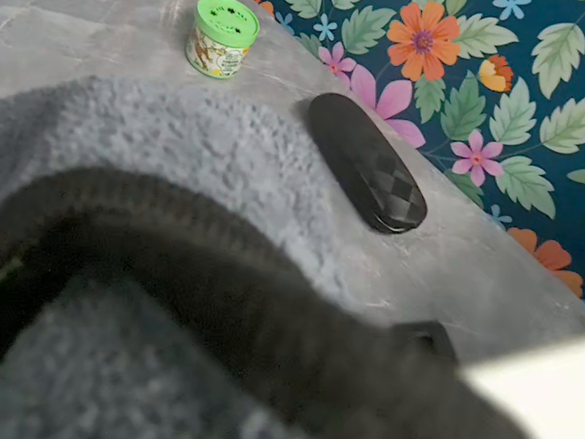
**Does the cloth @ <148, 146> have to move left or right to be centred horizontally in the picture?**
right

**What horizontal direction, left or right, takes the black case @ <369, 162> to the cloth @ <148, 146> in this picture?**
left

**In this wrist-camera shot, is the green-lidded jar to the right or the left of the black case @ <369, 162>?**
left

